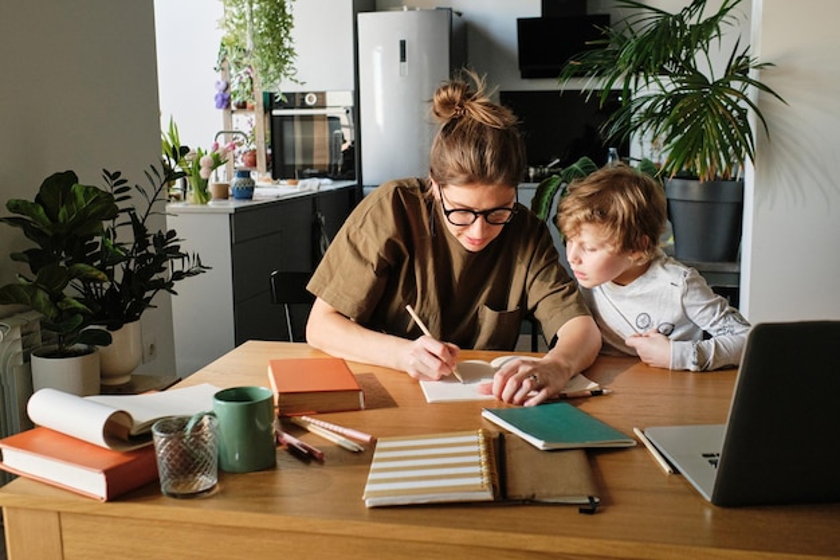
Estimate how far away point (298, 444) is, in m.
1.168
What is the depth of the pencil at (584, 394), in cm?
145.0
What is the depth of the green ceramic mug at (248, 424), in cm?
109.6
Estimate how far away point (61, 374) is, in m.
2.016
